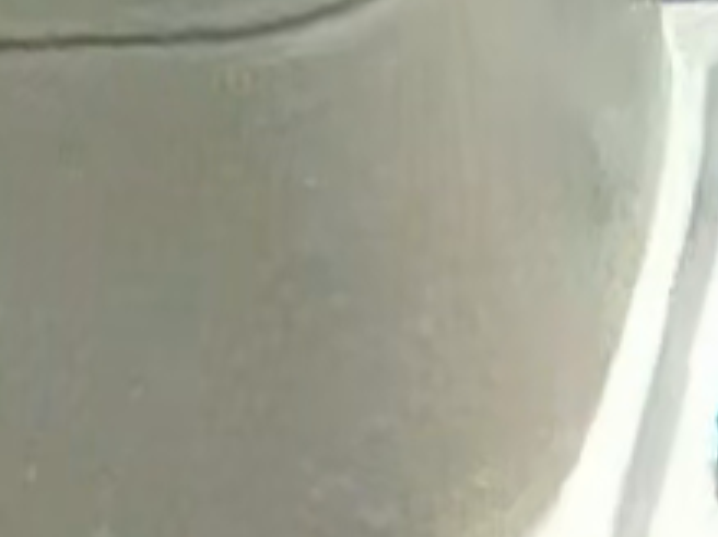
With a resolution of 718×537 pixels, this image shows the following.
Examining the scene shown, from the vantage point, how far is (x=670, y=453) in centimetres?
63.7

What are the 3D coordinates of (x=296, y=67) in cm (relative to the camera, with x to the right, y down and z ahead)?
(-1.4, -4.6, 50.0)

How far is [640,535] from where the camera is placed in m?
0.609

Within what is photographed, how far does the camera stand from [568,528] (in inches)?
23.63

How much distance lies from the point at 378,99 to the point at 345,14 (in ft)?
0.155

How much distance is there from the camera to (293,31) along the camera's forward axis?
48.5 cm

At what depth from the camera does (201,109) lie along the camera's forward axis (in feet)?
1.666

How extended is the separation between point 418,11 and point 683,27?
31.6 centimetres

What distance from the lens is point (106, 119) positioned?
0.506 metres

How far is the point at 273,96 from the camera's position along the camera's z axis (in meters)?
0.507

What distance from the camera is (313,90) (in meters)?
0.513

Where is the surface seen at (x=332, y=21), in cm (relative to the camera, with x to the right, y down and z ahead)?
(-0.6, -5.5, 48.8)

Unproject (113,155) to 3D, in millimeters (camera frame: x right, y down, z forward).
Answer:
(-57, -27, 519)

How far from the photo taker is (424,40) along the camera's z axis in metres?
0.528

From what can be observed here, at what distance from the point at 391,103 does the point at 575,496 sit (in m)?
0.138
